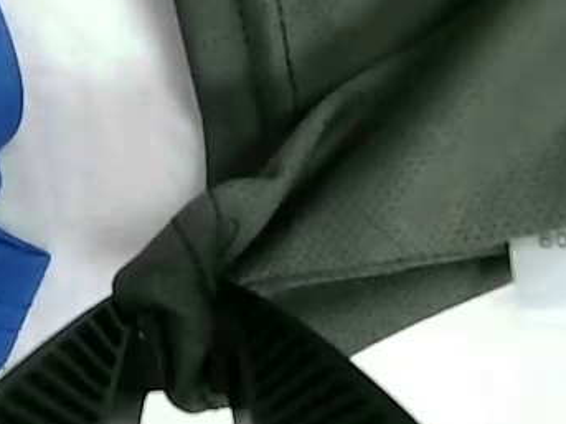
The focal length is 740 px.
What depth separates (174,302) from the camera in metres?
0.121

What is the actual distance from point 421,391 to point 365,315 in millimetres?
29

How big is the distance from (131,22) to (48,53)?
0.054ft

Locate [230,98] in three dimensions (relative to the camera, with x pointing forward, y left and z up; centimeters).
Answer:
(13.1, 0.9, 2.0)

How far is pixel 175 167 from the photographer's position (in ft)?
0.461

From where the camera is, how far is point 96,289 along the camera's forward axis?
0.487 ft

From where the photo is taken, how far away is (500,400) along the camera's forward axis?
15.9cm

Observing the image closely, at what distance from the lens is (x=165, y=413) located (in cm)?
15.7

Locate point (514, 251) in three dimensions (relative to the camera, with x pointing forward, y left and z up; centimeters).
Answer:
(13.3, -4.0, -0.7)

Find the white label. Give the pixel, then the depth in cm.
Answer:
[563, 268], 13.3 cm

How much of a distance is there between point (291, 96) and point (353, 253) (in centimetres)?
2.9

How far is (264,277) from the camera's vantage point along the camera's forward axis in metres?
0.129

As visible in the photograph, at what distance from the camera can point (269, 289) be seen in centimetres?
13.3

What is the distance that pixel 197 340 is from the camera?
122 mm

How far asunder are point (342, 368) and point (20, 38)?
82mm
